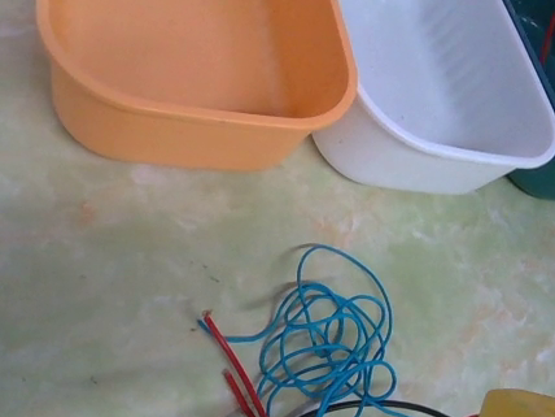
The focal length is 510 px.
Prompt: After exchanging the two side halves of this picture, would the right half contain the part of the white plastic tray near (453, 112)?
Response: No.

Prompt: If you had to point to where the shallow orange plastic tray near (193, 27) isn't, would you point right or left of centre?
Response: Right.

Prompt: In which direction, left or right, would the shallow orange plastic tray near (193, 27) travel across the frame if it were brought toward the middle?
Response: Right.

